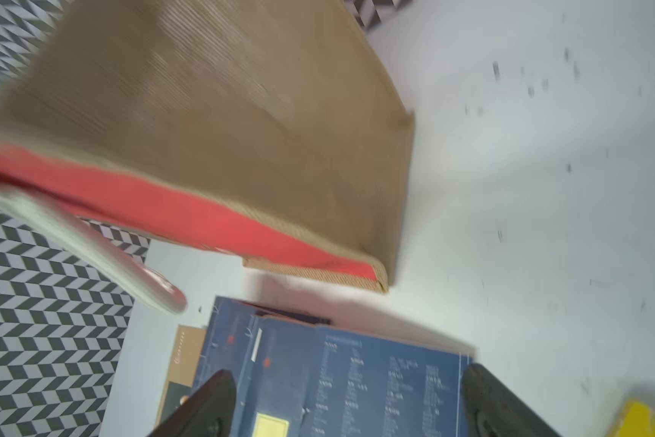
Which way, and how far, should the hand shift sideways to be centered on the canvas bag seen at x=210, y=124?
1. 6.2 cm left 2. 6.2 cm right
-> 1
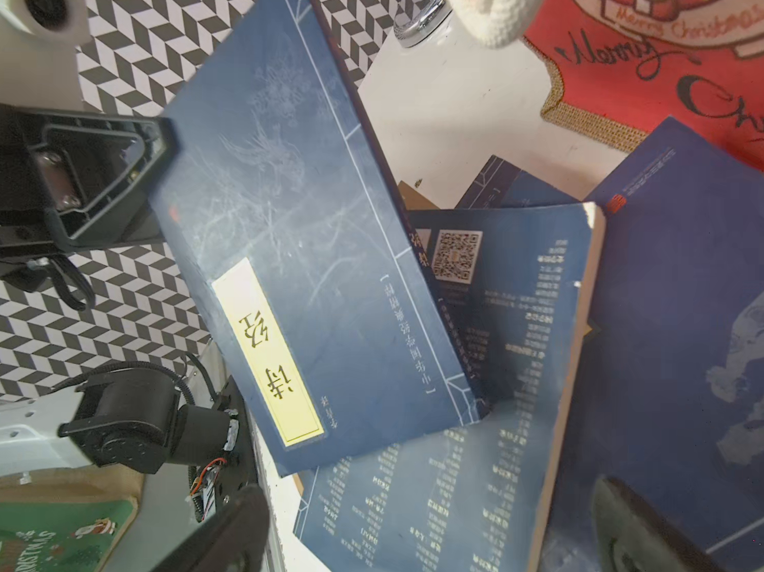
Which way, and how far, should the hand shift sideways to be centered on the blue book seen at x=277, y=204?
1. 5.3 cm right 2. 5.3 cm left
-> 2
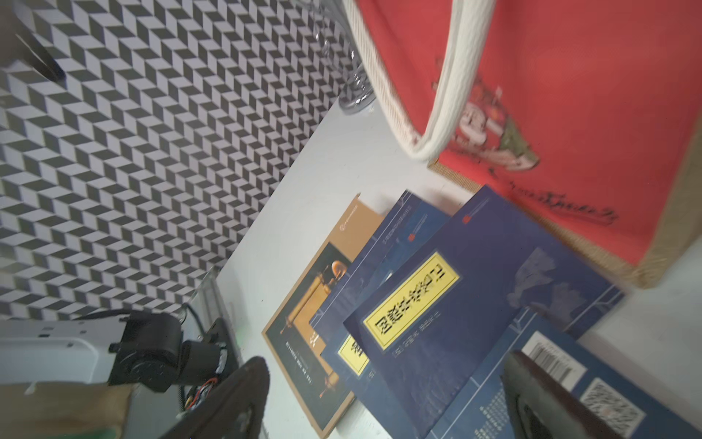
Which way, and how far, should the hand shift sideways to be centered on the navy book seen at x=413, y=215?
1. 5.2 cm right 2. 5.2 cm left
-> 1
